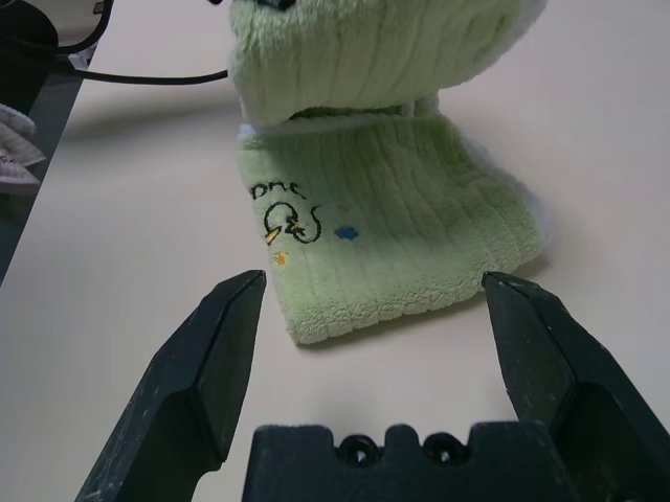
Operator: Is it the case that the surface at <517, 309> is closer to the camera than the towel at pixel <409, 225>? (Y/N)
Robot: Y
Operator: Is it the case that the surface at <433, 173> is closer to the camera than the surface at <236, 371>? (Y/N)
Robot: N
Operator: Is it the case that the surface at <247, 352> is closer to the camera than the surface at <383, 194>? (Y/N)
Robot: Y
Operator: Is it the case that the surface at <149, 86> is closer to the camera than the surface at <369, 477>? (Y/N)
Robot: N
